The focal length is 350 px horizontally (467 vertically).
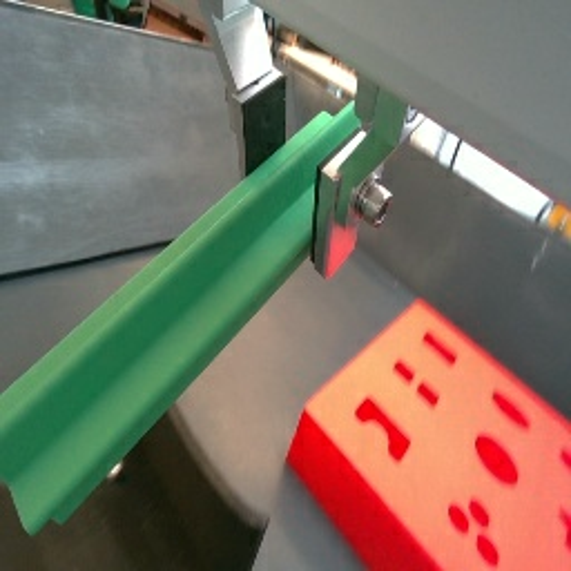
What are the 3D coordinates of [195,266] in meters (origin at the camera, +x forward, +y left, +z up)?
(0.119, 0.029, 0.005)

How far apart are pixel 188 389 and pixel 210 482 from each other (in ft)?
0.388

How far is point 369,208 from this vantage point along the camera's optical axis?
4.45 inches

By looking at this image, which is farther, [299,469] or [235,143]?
[235,143]

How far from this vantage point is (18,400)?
0.098 m

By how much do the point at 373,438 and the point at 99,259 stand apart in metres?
0.305

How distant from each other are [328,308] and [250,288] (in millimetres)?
327

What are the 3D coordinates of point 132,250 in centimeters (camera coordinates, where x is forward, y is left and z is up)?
(39.7, 16.8, 3.0)

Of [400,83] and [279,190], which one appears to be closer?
[400,83]

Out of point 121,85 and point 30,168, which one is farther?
point 121,85

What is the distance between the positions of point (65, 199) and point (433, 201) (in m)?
0.472

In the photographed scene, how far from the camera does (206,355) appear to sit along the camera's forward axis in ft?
0.390

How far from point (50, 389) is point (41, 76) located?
1.183 feet

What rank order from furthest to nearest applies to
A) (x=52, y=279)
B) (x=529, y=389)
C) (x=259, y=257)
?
(x=529, y=389), (x=52, y=279), (x=259, y=257)

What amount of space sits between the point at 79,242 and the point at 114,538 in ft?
0.774

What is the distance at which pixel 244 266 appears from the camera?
0.130 metres

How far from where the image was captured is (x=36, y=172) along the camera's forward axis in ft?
1.111

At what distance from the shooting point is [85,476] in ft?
0.334

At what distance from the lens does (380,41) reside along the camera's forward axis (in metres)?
0.064

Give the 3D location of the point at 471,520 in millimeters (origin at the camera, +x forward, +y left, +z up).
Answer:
(235, -131, -120)

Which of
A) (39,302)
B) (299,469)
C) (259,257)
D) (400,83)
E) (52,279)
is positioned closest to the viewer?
(400,83)

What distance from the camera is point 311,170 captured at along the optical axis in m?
0.143

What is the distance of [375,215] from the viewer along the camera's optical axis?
11.3 cm
